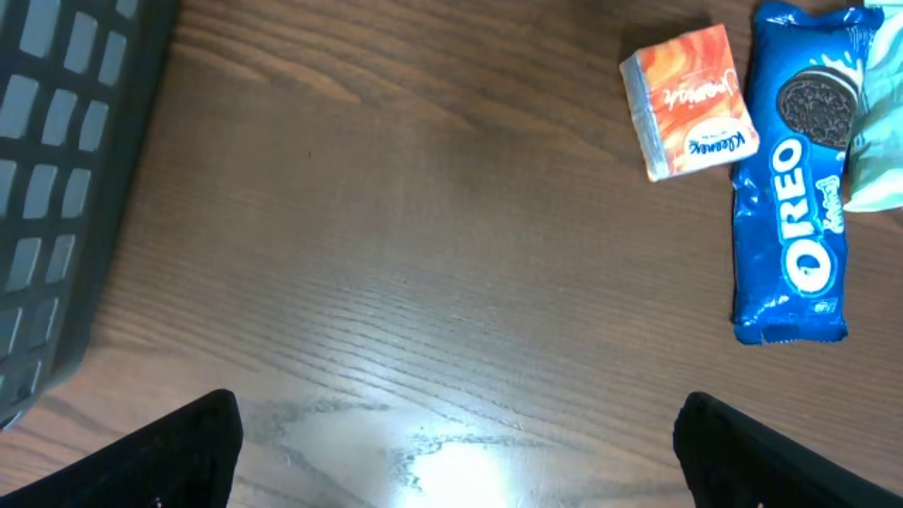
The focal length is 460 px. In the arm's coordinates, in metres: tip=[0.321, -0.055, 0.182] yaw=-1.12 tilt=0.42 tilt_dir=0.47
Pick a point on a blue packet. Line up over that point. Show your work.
Blue packet: at (810, 48)
Going straight down, the gripper lands at: (456, 297)
Gap right in the image ≈ 0.191 m
Gap up in the image ≈ 0.142 m
Image right, in the arm's axes = (cos(yaw), sin(yaw)) = (cos(-1.12), sin(-1.12)) = (0.436, -0.900)
Image up, in the arm's axes = (-sin(yaw), cos(yaw)) = (0.900, 0.436)
Move = gap right × image right + gap up × image up = 0.191 × (0.436, -0.900) + 0.142 × (0.900, 0.436) = (0.211, -0.110) m
Goal = tip + move = (0.321, -0.055) + (0.211, -0.110) = (0.532, -0.165) m
Length of the move = √(0.211² + (-0.110)²) = 0.238 m
Lined up to begin with (within 0.02 m)? 0.238 ≥ 0.02, so no
